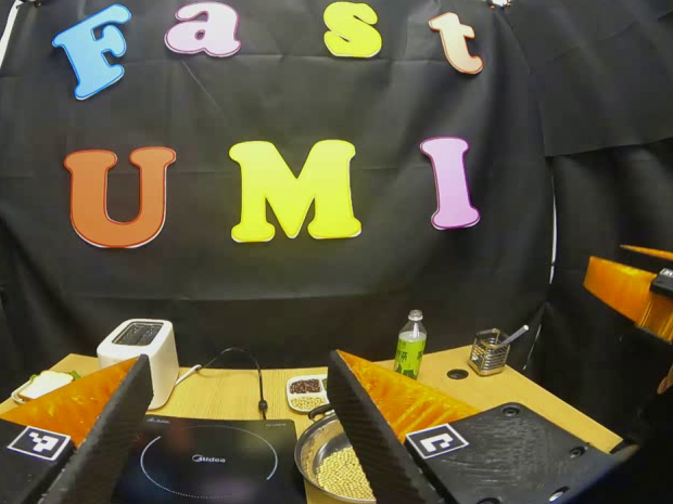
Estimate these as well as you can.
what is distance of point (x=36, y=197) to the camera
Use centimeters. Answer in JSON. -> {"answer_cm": 65.3}
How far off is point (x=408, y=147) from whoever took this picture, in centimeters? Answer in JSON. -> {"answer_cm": 93.2}
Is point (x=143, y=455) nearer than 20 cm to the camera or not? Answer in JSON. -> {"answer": false}
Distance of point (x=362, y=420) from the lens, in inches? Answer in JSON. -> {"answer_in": 4.2}
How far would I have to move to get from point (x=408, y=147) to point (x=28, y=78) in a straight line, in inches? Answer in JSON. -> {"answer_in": 46.4}
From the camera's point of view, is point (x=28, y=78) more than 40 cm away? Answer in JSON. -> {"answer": true}
